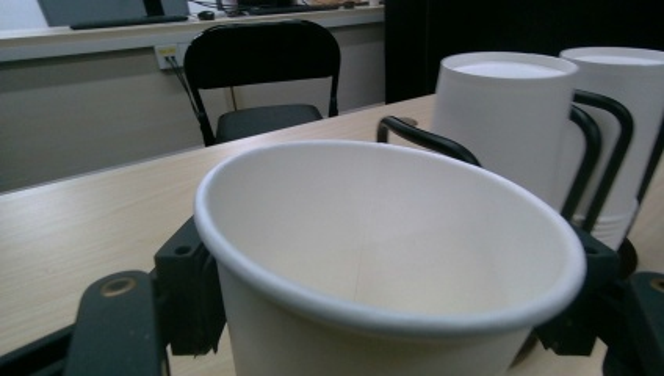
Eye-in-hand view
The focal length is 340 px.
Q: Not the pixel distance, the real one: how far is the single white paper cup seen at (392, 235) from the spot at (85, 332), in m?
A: 0.074
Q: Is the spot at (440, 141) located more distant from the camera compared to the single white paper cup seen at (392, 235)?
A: yes
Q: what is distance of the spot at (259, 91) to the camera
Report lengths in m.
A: 1.527
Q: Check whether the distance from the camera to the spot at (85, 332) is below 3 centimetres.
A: no
